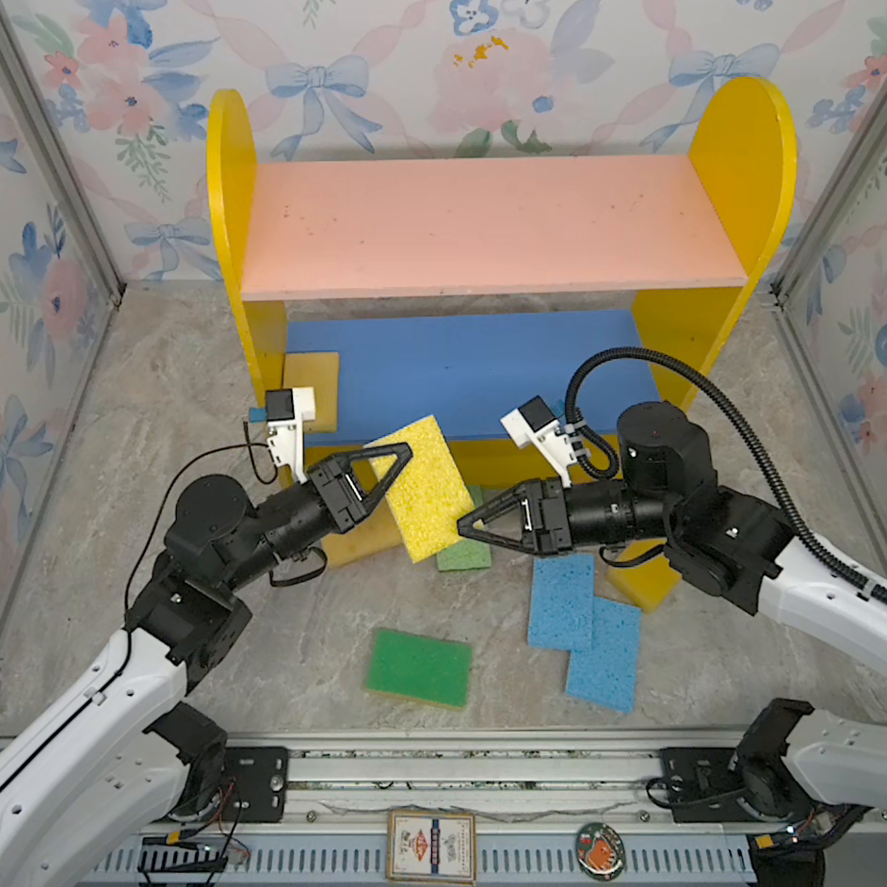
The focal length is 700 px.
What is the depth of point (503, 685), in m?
0.822
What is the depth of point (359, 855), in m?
0.721
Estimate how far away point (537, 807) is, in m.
0.746
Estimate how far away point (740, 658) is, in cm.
84.4
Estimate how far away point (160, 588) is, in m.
0.592
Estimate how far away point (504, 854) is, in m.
0.721
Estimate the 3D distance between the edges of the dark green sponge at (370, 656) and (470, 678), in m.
0.118
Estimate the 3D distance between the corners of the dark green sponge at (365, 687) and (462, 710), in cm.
11.3
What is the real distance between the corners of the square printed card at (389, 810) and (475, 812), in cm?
8.8
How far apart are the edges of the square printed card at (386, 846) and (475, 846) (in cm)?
9.0
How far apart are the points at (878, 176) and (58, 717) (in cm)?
120.3
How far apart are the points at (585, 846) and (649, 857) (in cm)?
6.7
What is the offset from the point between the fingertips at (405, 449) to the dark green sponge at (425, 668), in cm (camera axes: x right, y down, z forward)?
2.2, 27.2, 13.4
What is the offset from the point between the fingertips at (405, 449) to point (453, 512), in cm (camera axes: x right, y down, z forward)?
4.6, 5.7, -2.0
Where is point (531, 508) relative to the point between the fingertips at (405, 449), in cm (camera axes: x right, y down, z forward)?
11.1, 4.2, -6.9
